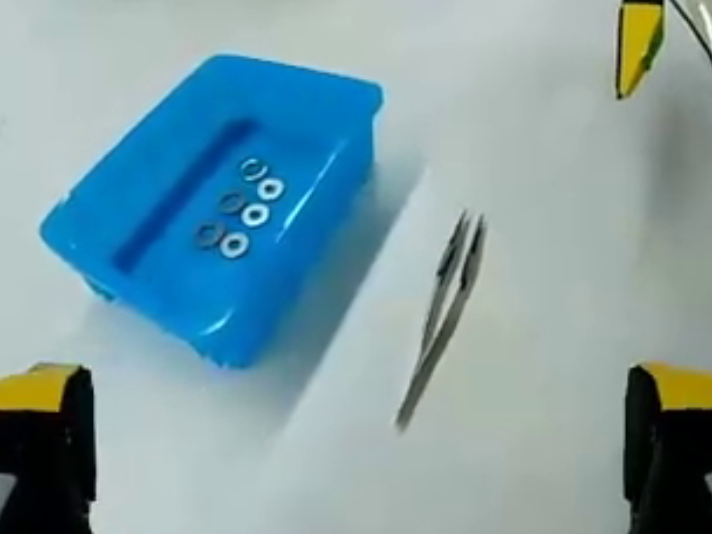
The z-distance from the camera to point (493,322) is 23.3 cm.
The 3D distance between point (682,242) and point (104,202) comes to 32.8 cm.
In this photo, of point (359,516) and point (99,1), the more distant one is point (99,1).
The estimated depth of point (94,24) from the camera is 44.7 cm.
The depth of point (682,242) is 24.6 cm.
